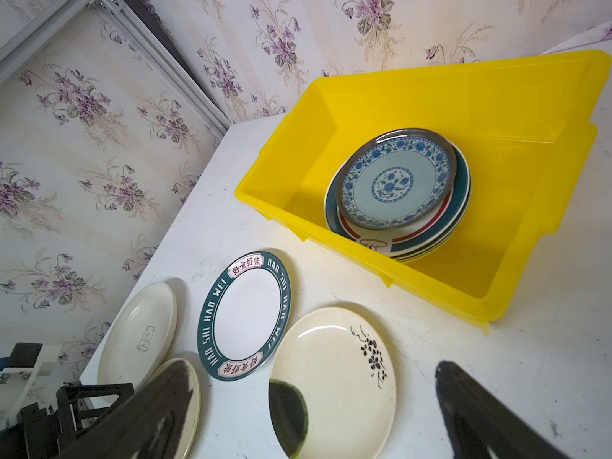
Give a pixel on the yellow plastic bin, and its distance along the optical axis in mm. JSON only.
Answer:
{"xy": [514, 246], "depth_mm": 179}

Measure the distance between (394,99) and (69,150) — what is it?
2.227 feet

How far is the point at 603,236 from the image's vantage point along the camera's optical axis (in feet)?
0.76

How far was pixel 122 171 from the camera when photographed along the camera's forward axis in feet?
2.14

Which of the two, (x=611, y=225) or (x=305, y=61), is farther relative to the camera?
(x=305, y=61)

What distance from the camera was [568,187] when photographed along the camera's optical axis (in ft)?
0.59

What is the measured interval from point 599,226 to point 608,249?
23 mm

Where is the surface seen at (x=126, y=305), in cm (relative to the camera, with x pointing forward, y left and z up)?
(62.1, 42.7, -16.8)

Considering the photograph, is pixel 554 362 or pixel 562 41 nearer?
pixel 554 362

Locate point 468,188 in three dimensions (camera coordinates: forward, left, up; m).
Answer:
(0.273, -0.175, 0.041)

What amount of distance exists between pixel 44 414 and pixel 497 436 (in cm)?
43.9

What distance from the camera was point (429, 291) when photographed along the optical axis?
19.5cm

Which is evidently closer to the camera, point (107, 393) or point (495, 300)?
point (495, 300)

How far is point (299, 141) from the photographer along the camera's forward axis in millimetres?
460

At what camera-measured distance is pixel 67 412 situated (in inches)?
11.46

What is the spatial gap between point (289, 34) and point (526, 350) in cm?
62.0

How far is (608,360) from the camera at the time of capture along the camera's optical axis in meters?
0.20

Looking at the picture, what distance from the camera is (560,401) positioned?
19.9 cm
